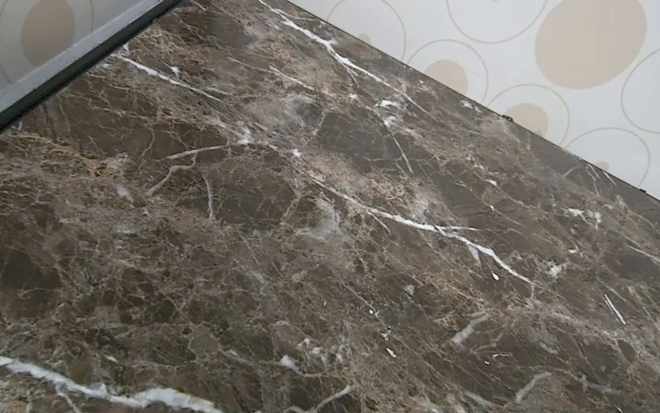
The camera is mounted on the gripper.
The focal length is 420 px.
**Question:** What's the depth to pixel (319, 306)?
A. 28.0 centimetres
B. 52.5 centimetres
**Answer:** A.

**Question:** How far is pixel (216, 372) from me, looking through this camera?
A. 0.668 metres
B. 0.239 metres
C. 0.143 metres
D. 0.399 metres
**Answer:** B.

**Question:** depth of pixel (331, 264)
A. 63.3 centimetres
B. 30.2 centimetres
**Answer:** B.

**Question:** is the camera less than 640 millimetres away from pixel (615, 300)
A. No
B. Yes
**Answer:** B.

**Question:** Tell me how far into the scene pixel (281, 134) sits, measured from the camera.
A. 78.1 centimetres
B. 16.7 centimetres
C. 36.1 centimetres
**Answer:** C.

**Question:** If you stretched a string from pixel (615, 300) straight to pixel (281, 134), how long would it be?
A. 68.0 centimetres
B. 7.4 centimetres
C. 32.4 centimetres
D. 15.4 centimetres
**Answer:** C.

